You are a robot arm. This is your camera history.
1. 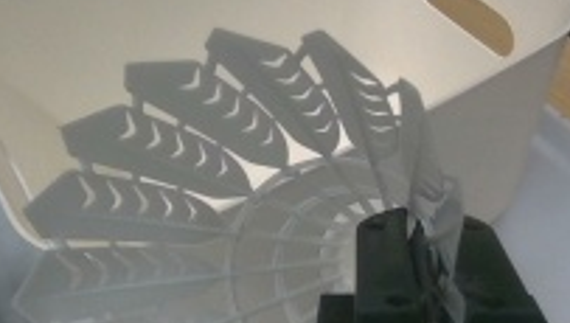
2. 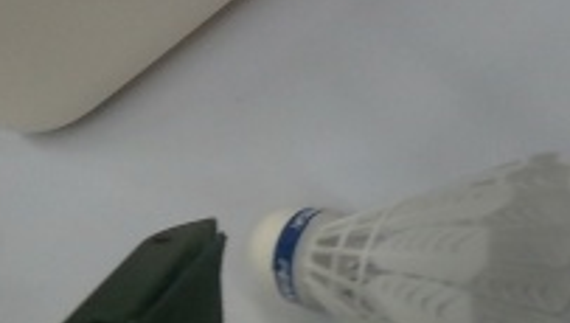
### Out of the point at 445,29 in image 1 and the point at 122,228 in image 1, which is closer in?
the point at 122,228 in image 1

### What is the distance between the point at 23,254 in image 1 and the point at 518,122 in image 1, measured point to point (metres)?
about 0.303m

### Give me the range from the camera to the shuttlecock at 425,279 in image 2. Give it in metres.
about 0.116m

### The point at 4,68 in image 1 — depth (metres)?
about 0.329m

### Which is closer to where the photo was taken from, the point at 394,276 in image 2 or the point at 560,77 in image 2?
the point at 394,276 in image 2

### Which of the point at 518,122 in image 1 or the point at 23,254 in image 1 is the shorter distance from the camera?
the point at 518,122 in image 1

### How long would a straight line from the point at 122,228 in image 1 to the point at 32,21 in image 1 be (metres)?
about 0.211m

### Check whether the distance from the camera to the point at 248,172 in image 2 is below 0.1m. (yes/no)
no

